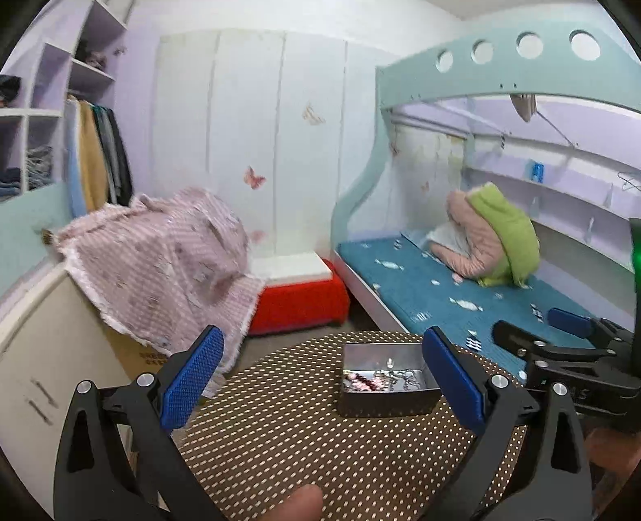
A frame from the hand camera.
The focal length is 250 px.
Camera-to-pixel (x=463, y=378) range? Report lengths in millimeters.
The z-distance from the camera to pixel (x=463, y=378) is 72 mm.
Which of the two, pixel (x=172, y=377) or pixel (x=506, y=100), is further from the camera?
Between pixel (x=506, y=100) and pixel (x=172, y=377), the one that lies farther from the camera is pixel (x=506, y=100).
I need the actual distance from pixel (x=506, y=100) to pixel (x=463, y=378), not the on-screen one. Report lengths in millimeters.
Pixel (x=506, y=100) and pixel (x=463, y=378) are 2129 mm apart.
